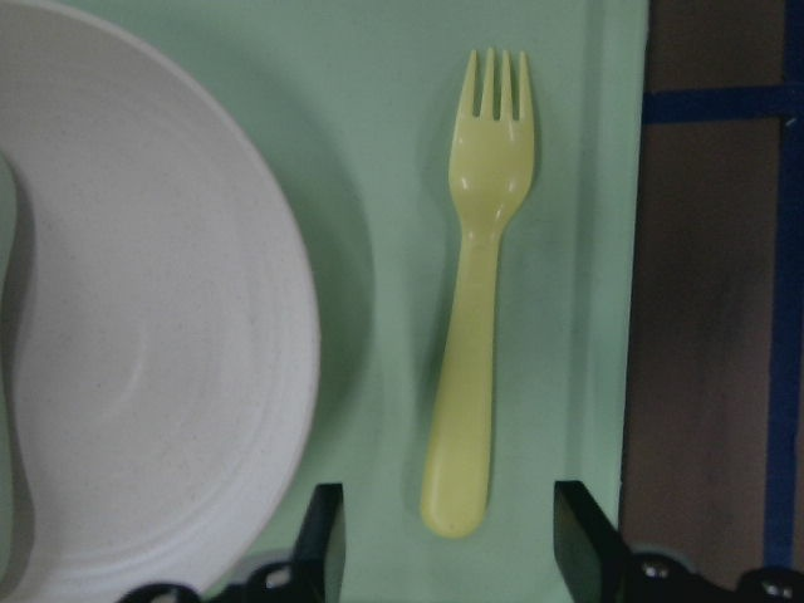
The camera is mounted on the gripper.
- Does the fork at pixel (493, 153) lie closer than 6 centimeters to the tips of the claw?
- nope
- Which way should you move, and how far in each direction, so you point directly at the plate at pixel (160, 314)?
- 9.4 centimeters to the left and 5.0 centimeters up
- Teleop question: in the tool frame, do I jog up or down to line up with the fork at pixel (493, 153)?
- up
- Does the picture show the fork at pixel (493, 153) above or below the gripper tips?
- above
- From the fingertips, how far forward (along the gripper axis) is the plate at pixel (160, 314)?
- 3.8 centimeters
